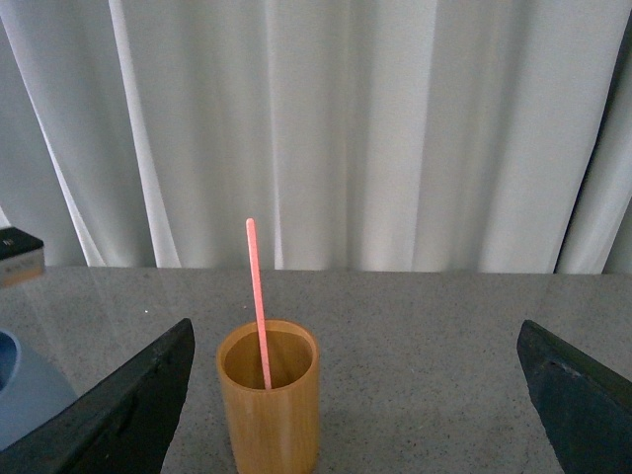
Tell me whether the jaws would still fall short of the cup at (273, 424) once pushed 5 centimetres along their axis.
Yep
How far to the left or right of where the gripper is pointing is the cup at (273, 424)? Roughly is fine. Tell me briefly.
Probably 4 centimetres to the left.
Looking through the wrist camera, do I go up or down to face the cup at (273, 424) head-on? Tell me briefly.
Shift down, then it points at the cup at (273, 424).
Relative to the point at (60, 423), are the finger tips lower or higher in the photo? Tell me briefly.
In the photo, the finger tips appear higher than the point at (60, 423).
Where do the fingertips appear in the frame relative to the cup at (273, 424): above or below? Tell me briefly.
In the frame, the fingertips are above the cup at (273, 424).
